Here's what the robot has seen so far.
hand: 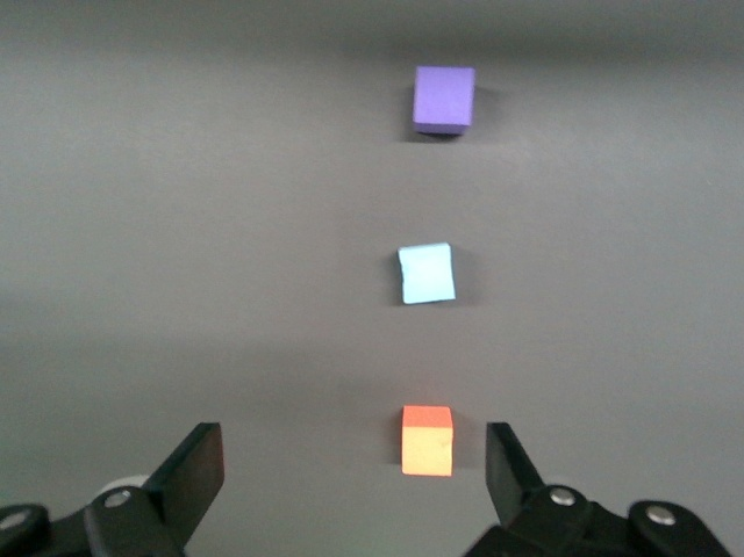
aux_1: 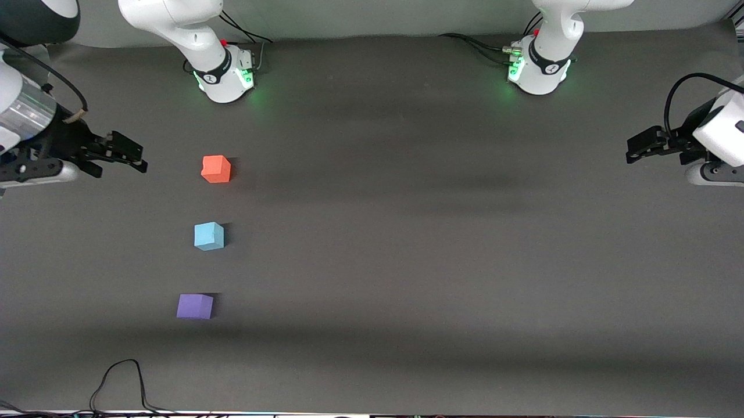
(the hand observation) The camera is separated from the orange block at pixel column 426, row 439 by 21.5 in.
